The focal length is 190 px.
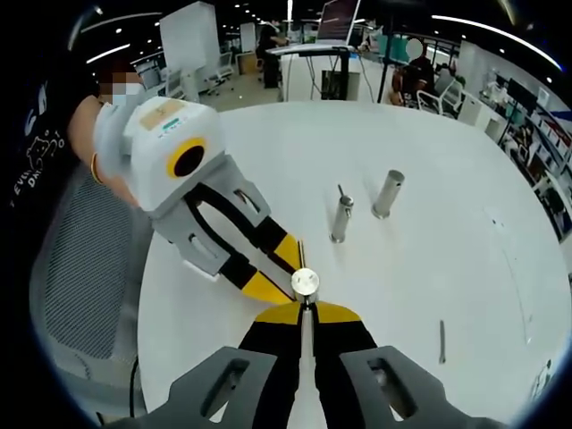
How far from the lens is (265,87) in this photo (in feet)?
9.996

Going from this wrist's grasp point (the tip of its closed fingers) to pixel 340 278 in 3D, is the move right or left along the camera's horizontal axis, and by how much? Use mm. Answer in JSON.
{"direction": "right", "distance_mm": 40}

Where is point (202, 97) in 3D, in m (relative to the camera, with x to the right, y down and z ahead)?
(-2.073, -2.621, 3.118)

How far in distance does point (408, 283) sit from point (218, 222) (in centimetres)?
24.3

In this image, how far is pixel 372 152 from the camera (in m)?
0.317

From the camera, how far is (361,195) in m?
0.254

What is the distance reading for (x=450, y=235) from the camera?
0.208 metres

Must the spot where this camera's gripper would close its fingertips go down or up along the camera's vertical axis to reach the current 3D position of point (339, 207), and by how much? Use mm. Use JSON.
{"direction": "up", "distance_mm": 72}

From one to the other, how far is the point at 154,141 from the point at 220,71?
162.91 inches

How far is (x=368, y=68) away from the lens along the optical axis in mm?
1397

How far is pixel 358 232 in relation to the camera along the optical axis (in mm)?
218

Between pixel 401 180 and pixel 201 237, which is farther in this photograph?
pixel 401 180

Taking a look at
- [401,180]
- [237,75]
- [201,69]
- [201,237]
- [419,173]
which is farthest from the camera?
[237,75]

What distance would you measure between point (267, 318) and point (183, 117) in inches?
4.31

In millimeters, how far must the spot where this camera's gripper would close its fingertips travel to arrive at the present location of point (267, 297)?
29

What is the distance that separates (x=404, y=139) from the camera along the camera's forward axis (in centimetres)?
35.5

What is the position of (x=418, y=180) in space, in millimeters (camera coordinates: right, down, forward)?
(207, -66, 274)

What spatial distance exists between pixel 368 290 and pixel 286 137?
30.7cm

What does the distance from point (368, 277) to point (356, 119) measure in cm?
38.2

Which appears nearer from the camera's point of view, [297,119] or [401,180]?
[401,180]

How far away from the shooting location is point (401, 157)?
31.0cm

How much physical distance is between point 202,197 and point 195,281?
106 mm

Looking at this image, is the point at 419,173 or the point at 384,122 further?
the point at 384,122

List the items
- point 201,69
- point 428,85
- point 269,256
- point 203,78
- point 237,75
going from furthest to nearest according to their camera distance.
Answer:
point 237,75, point 203,78, point 201,69, point 428,85, point 269,256

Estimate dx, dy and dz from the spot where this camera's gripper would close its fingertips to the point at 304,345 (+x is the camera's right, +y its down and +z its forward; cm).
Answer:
(0.2, 5.5, 2.2)

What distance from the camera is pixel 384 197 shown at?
205mm

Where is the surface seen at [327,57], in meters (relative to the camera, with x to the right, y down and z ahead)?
(0.284, -1.547, 1.318)
